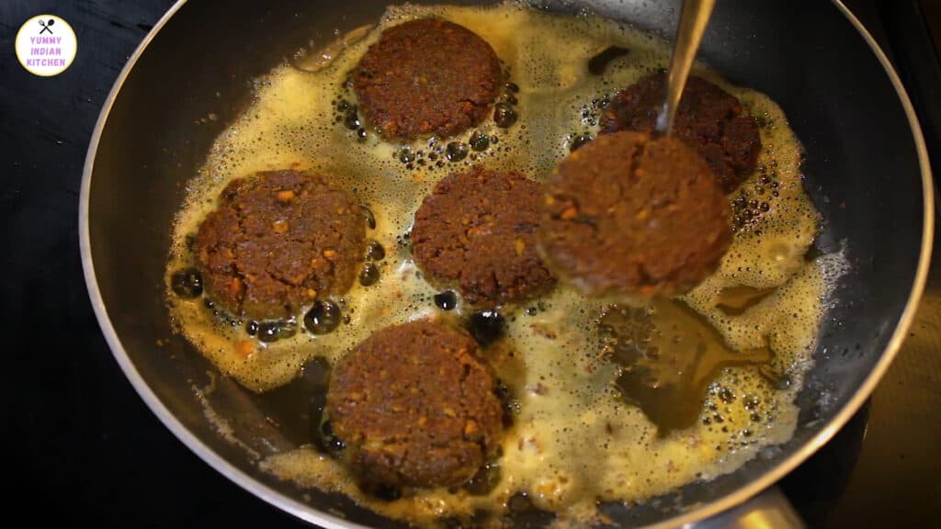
(1) Tell me if the browned kebab patty @ (634, 218) would slide into a 3cm opening without touching the sides.
Solution: no
(2) What's the range from the camera to the browned kebab patty @ (634, 218)? Report lengths in cm.
Solution: 37.1cm
